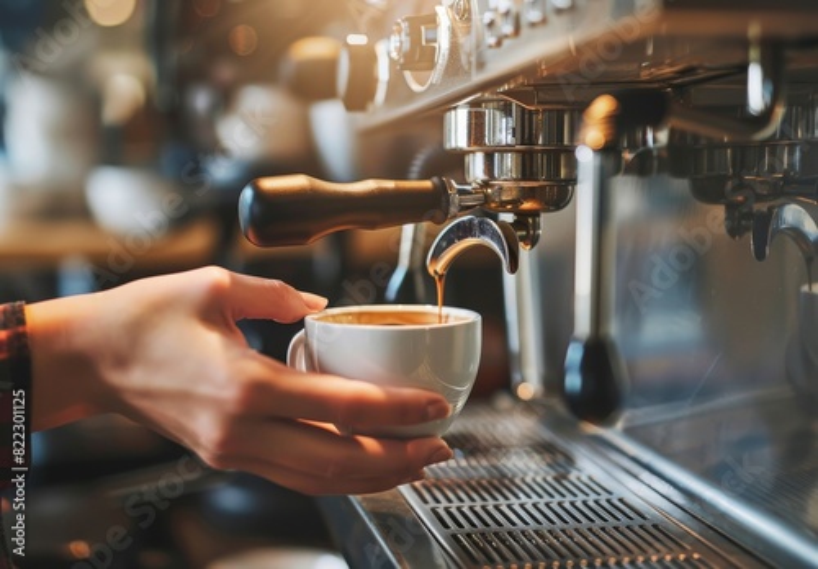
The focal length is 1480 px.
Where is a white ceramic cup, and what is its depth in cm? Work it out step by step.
Location: (395, 353)
Edge pixels: (293, 339), (478, 367)
Span in pixels = sqrt((478 - 293)^2 + (367 - 339)^2) = 187 px
True span: about 8.9 cm
Distance = focal length * true span / span in pixels = 1480 * 8.9 / 187 = 70.4 cm
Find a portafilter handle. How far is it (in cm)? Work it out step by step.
Location: (337, 206)
Edge pixels: (239, 213), (457, 198)
Span in pixels = sqrt((457 - 239)^2 + (213 - 198)^2) = 219 px
True span: about 10.5 cm
Distance = focal length * true span / span in pixels = 1480 * 10.5 / 219 = 71.0 cm
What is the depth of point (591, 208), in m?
0.98
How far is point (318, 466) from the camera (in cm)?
68.8
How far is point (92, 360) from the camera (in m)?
0.73
